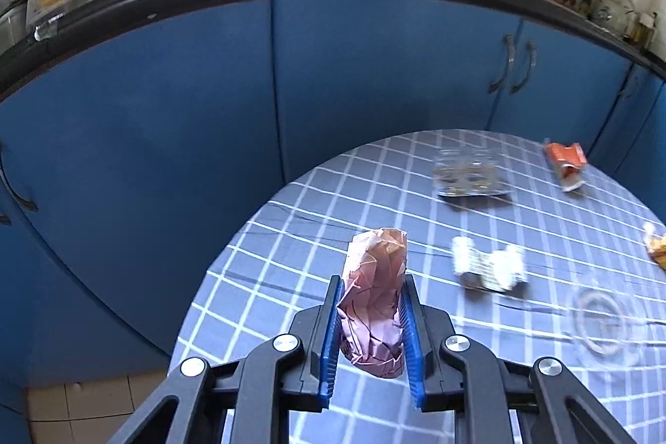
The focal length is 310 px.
1. Find the depth of the crumpled pink wrapper. Report lengths in metres.
0.098
2. For my lab report, what is the width of the crumpled pink wrapper (metres)?
0.020
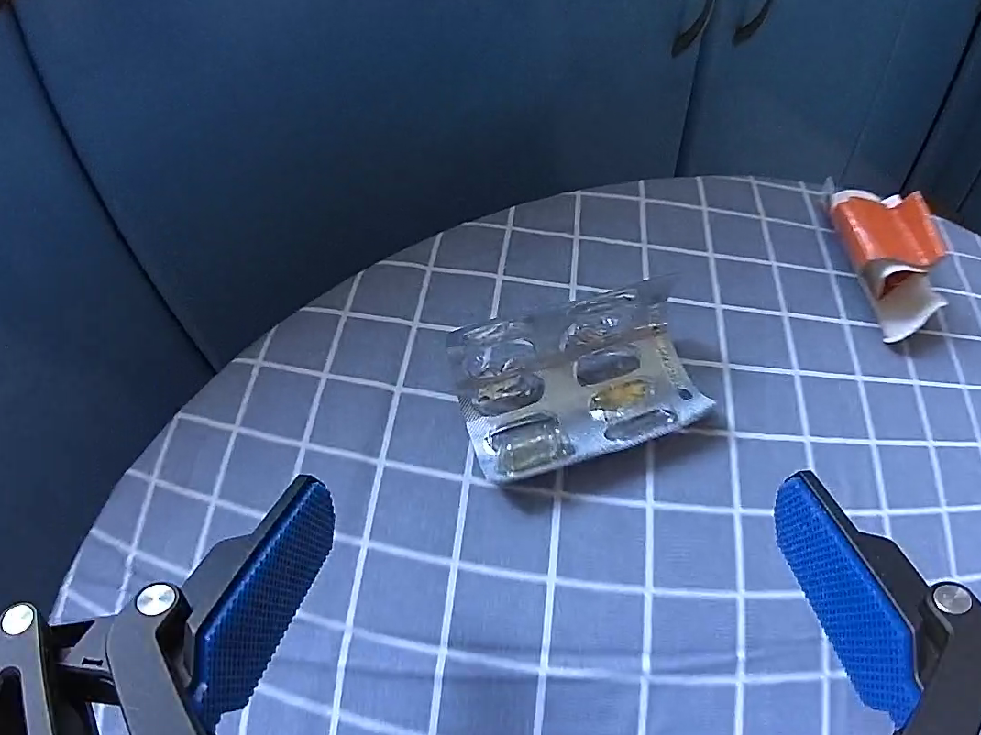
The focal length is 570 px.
3. Find the depth of the silver blister pack. Report lengths in metres.
0.171
4. For my lab report, what is the width of the silver blister pack (metres)?
0.049
